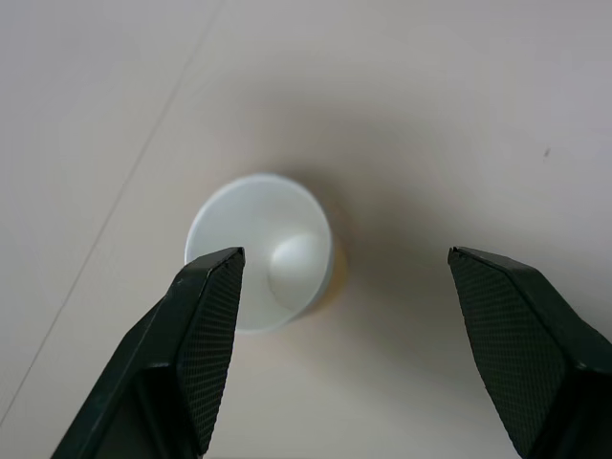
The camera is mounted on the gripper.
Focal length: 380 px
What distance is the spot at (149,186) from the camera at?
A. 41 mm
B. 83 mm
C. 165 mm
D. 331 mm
D
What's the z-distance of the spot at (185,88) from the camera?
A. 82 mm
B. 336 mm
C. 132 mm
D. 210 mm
B
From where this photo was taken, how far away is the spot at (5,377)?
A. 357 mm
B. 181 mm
A
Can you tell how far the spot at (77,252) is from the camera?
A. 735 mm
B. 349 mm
B
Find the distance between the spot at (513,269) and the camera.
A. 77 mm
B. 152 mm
A
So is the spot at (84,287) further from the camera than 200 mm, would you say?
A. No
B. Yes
B
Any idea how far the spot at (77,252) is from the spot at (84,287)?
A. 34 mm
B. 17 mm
A
